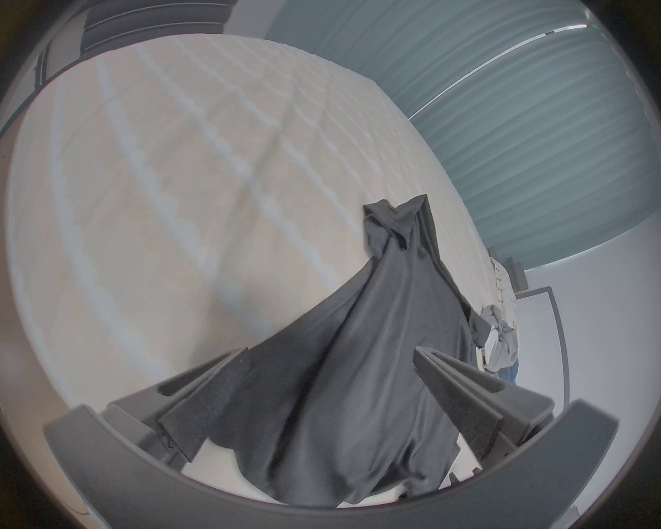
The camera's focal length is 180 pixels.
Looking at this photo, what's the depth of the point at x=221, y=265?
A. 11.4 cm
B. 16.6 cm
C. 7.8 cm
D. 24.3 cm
A. 11.4 cm
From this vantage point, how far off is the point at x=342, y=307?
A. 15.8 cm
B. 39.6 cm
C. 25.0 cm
A. 15.8 cm
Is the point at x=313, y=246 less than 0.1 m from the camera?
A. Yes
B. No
B. No
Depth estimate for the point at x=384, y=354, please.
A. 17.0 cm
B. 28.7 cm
A. 17.0 cm
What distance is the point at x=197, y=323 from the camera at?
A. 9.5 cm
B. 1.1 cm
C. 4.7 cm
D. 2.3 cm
A. 9.5 cm
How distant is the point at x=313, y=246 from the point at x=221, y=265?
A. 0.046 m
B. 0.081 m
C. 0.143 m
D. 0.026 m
B. 0.081 m
